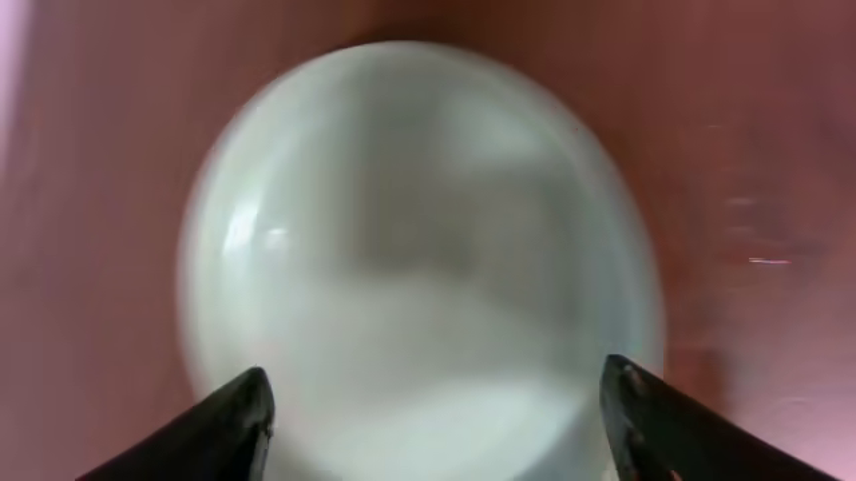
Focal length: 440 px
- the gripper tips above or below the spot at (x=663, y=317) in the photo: below
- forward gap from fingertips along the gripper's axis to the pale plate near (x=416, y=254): 3.1 in
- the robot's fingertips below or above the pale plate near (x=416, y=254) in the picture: below
